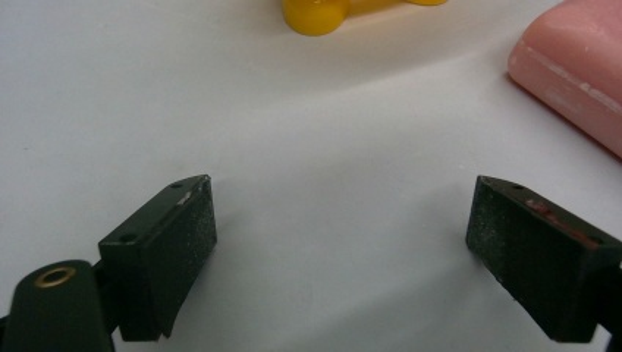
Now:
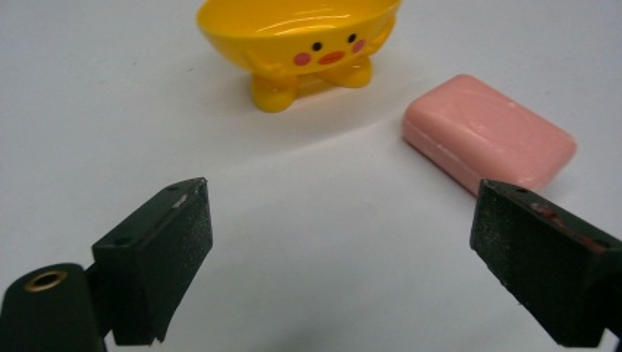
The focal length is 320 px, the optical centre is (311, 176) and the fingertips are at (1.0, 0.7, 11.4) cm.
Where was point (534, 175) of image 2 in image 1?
out of view
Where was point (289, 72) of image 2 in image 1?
out of view
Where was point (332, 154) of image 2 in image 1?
[403, 97]
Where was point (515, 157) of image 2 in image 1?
out of view
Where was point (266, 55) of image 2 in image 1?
out of view
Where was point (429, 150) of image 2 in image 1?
[557, 94]
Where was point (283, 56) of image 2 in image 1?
out of view
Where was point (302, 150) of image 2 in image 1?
[359, 89]
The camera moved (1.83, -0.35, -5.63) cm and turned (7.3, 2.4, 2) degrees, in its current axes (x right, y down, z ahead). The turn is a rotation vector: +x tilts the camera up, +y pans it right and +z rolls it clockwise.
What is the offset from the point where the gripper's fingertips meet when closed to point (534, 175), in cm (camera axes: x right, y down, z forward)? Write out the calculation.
Same point in image 1: out of view, so can't triangulate
Estimated depth: about 14.8 cm
Right of the camera: about 10.5 cm
Down from the camera: about -0.1 cm
Offset = (right, down, depth) - fingertips = (10.5, -0.1, 14.8) - (1.0, 0.7, 11.4) = (9.5, -0.8, 3.4) cm
Between the fingers? no
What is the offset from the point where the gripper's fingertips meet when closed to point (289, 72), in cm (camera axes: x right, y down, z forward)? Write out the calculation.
Same point in image 1: out of view, so can't triangulate
Estimated depth: about 18.1 cm
Right of the camera = (x - centre x) * depth / focal length = (289 - 311) * 18.1 / 320 = -1.2 cm
Down from the camera = (y - centre y) * depth / focal length = (72 - 176) * 18.1 / 320 = -5.9 cm
Offset = (right, down, depth) - fingertips = (-1.2, -5.9, 18.1) - (1.0, 0.7, 11.4) = (-2.2, -6.6, 6.7) cm
Between the fingers? no
